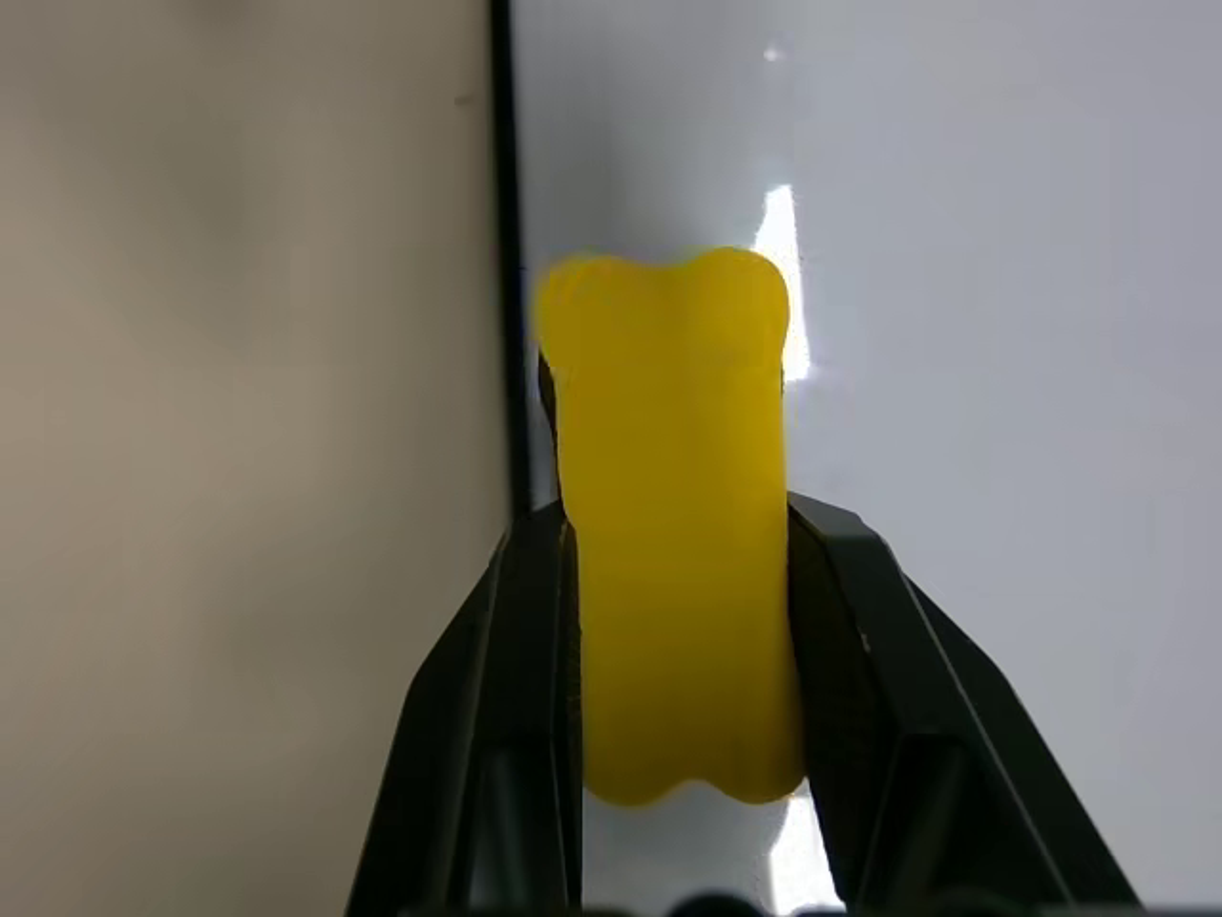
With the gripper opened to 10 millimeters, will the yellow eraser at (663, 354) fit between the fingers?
no
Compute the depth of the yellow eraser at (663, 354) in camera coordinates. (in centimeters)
9.0 centimeters
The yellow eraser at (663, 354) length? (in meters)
0.059 meters
